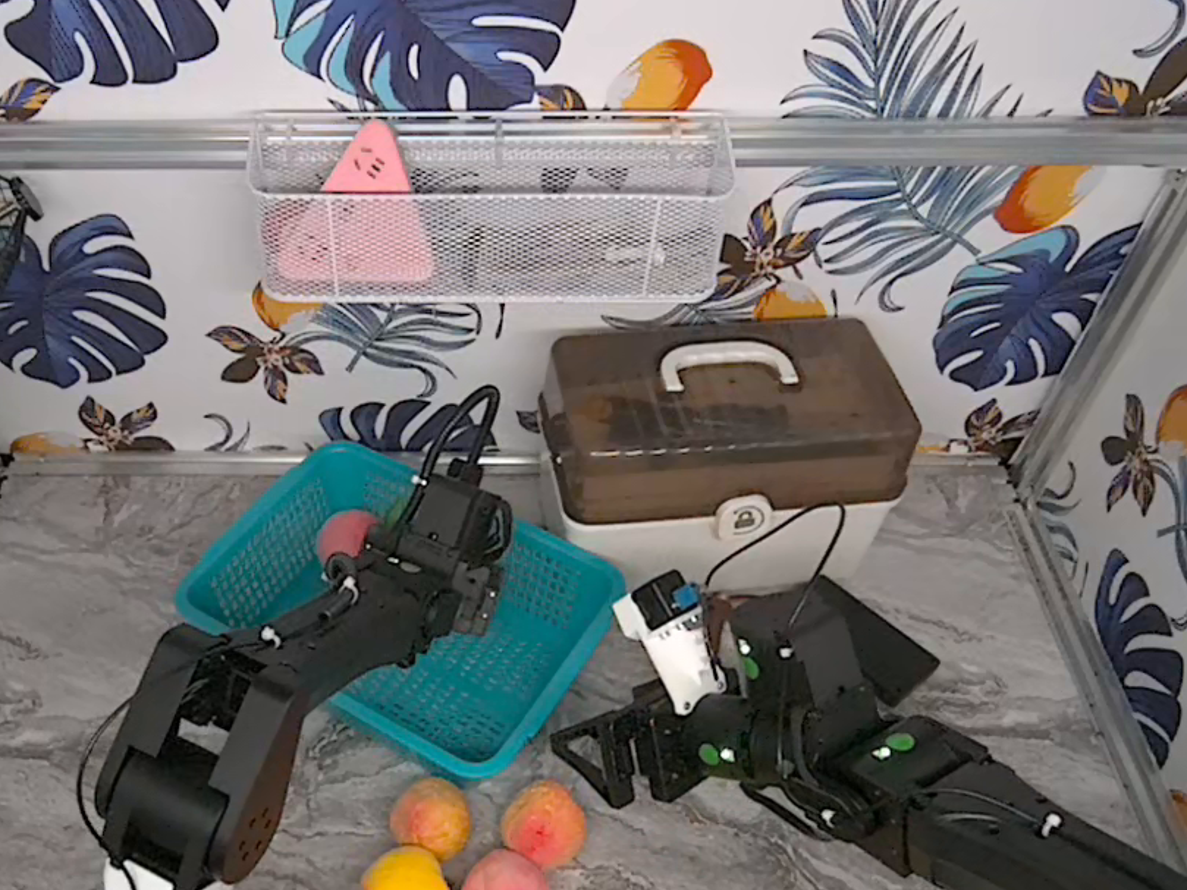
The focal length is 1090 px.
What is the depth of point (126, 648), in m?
1.080
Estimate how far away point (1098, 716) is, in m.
1.059
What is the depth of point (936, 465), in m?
1.278
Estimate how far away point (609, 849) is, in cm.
94.8
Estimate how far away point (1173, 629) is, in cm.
102.8
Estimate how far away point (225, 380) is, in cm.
120.4
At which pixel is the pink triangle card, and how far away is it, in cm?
(352, 249), 90.4 cm
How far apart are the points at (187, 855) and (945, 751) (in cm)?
42.8
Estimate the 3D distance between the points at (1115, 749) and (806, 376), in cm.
45.9
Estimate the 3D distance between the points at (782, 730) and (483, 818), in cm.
37.8
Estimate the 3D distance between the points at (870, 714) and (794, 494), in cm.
40.3
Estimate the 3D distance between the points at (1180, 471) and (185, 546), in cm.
97.9
